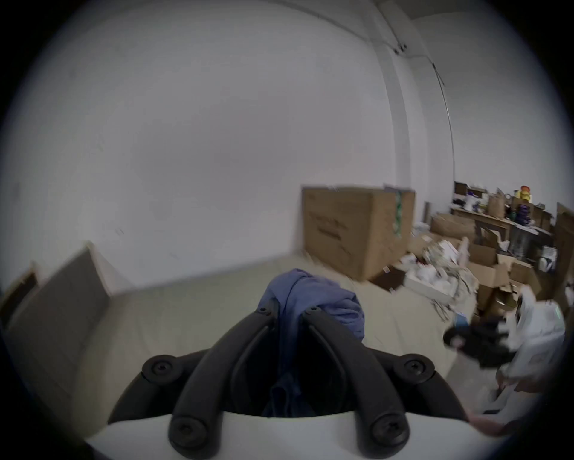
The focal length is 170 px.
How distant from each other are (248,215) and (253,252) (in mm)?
256

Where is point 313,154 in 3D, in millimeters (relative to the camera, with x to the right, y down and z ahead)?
(202, -578, 1207)

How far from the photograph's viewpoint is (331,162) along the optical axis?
130.4cm

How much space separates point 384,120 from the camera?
60.83 inches

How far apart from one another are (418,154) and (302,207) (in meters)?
1.958

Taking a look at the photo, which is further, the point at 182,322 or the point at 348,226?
the point at 348,226

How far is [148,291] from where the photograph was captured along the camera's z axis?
2.504 feet

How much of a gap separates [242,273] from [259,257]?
213mm

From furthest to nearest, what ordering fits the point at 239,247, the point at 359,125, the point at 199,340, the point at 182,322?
1. the point at 359,125
2. the point at 239,247
3. the point at 182,322
4. the point at 199,340

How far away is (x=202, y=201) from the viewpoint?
919 millimetres

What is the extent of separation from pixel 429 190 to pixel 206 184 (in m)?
3.015

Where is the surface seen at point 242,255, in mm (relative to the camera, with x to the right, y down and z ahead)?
(-303, 170, 1122)

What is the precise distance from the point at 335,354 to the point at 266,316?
0.141 feet

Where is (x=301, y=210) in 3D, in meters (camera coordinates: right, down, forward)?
(0.110, -0.151, 1.272)

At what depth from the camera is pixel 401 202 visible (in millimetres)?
836

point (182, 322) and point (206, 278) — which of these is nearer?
point (182, 322)

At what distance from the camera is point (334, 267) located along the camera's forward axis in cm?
102.7

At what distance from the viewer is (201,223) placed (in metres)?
0.943

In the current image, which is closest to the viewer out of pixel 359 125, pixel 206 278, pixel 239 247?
pixel 206 278

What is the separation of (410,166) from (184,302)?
253.7cm

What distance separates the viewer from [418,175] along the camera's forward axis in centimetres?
181.5

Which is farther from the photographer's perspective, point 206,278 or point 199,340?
point 206,278

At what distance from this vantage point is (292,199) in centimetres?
120.9
